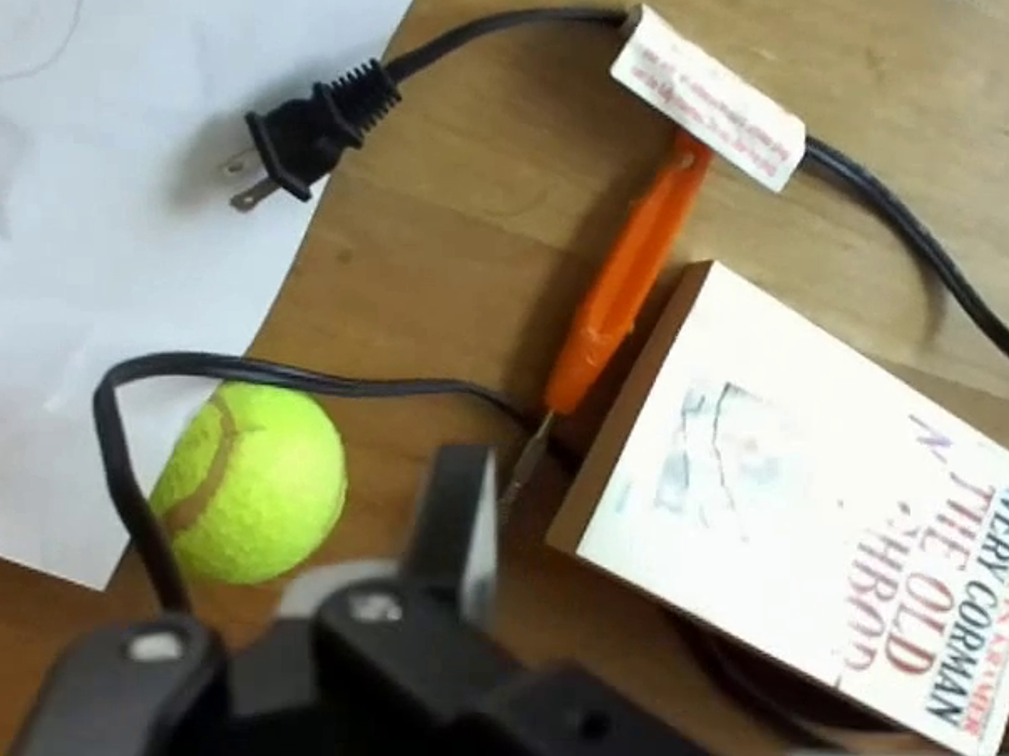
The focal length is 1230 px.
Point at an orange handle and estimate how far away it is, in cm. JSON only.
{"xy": [631, 270], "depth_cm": 39.2}
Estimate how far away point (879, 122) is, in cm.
40.7
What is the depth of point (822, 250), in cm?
41.9
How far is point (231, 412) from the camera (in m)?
0.346
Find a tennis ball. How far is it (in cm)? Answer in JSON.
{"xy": [251, 479], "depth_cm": 34.2}
